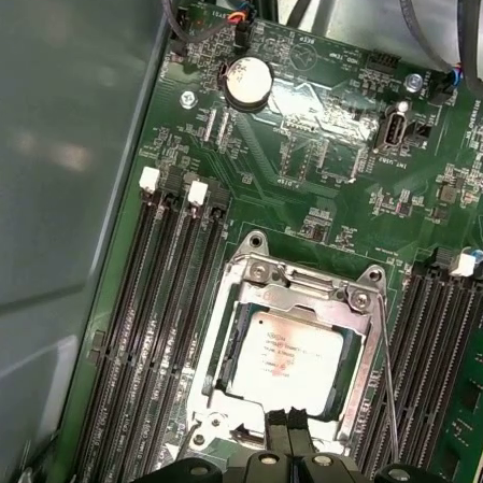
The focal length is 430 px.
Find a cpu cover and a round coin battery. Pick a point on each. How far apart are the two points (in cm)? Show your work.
Cpu cover: at (359, 353), depth ~ 18.9 cm
Round coin battery: at (246, 82), depth ~ 18.3 cm
Difference across the image ~ 12.8 cm
Depth difference = 18.9 - 18.3 = 0.6 cm
Straight-line distance = sqrt(difference across the image**2 + depth difference**2) = sqrt(12.8**2 + 0.6**2) = 12.8 cm
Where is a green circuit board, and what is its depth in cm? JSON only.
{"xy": [324, 165], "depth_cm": 19.1}
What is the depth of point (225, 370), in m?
0.191
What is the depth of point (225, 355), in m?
0.191
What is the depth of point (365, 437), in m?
0.193
